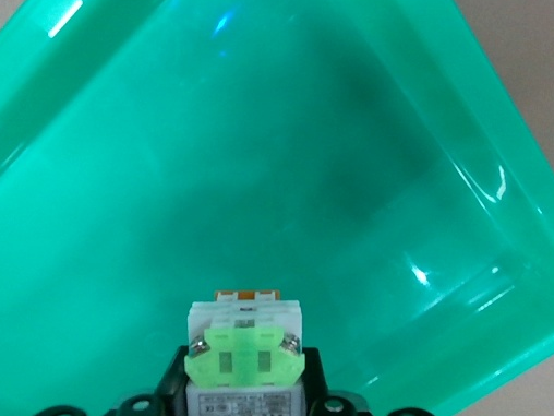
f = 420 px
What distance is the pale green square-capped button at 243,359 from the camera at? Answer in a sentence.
In camera coordinates, the pale green square-capped button at 243,359 has a depth of 0.128 metres.
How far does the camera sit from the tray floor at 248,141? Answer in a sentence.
Measured from the camera, the tray floor at 248,141 is 0.188 metres away.
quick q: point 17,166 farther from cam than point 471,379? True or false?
False.
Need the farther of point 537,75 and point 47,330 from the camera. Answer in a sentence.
Looking at point 537,75 and point 47,330, the one further back is point 47,330.
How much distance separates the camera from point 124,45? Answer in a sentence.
The estimated depth of point 124,45 from the camera is 0.167 metres.
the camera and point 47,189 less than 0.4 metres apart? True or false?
True.
